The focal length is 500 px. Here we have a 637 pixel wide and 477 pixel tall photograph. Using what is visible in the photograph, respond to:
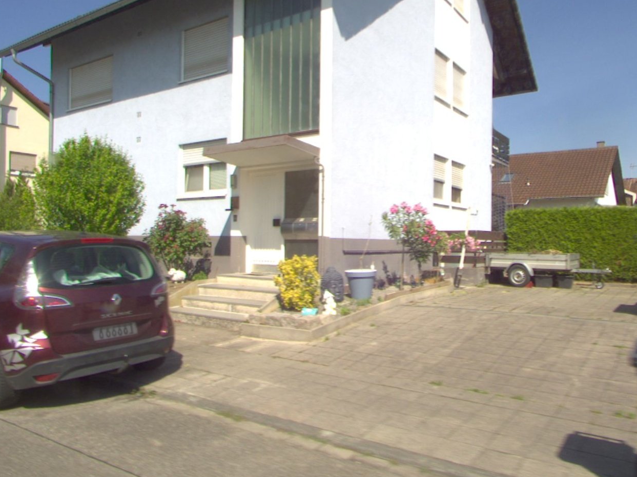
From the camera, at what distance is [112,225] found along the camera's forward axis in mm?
10378

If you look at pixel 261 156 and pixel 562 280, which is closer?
pixel 261 156

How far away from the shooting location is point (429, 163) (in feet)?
42.5

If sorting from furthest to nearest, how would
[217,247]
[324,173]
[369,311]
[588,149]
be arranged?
[588,149] → [217,247] → [324,173] → [369,311]

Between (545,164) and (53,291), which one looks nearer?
(53,291)

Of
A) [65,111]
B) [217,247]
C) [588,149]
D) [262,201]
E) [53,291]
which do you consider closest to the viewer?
[53,291]

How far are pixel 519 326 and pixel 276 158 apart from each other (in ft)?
18.0

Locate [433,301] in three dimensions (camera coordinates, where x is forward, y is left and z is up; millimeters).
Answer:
(9779, -2274, -1198)

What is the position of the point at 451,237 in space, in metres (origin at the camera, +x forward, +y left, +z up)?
(12.92, -3.49, 0.02)

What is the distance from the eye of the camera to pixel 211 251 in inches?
490

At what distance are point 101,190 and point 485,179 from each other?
11621 mm

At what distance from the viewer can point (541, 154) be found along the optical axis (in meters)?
31.7

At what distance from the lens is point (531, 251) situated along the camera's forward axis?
1350 cm

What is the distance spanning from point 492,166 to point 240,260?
388 inches

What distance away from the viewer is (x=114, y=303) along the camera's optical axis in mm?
5164

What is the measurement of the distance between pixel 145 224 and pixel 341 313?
25.5 ft

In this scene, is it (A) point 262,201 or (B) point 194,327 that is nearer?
(B) point 194,327

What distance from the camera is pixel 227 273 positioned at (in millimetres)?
11933

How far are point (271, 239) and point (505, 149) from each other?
1104cm

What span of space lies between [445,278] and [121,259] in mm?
8784

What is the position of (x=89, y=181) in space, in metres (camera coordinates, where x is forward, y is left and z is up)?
(10.06, 4.36, 1.06)

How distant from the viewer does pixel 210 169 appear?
12587 millimetres

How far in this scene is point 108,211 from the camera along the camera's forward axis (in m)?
10.2
